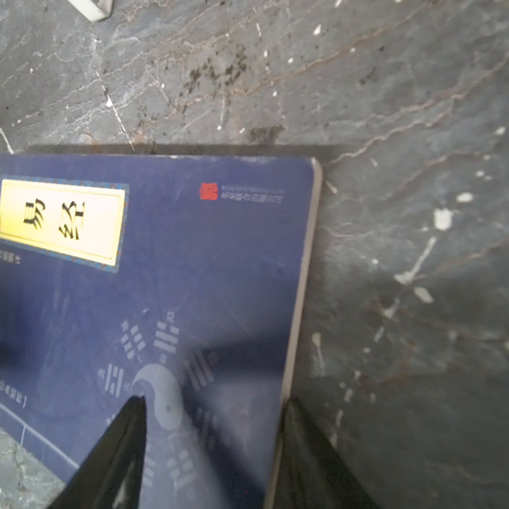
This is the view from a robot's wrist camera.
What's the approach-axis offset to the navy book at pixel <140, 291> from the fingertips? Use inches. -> 1.4 inches
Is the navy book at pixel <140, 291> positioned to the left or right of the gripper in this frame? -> Left
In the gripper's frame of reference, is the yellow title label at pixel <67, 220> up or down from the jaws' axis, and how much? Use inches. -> 1.2 inches up
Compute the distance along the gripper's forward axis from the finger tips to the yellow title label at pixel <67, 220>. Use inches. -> 2.8 inches
